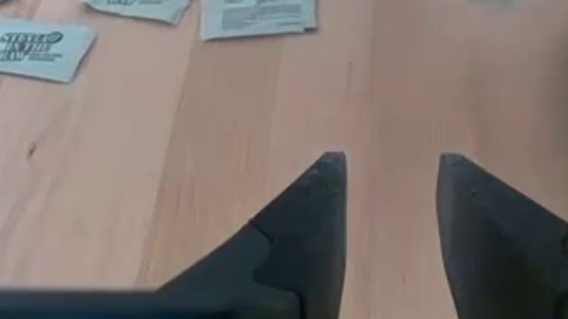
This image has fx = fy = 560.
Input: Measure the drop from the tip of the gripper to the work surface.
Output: 12.3cm.
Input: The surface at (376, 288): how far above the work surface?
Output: 0.0cm.
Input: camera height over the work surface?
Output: 22.4cm.
